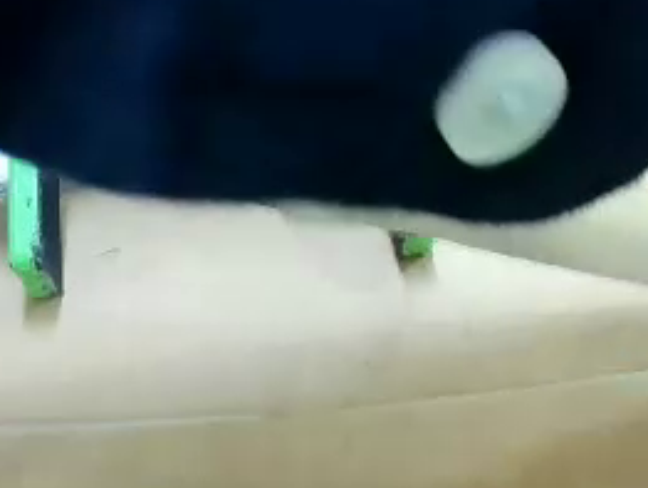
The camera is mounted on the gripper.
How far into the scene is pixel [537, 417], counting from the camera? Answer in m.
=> 0.18 m
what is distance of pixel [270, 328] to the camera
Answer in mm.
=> 202 mm
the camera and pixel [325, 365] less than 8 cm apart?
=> No
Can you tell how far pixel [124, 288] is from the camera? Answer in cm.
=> 21 cm
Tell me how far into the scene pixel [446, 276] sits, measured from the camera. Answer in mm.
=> 215 mm
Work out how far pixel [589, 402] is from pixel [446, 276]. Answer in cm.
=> 5 cm
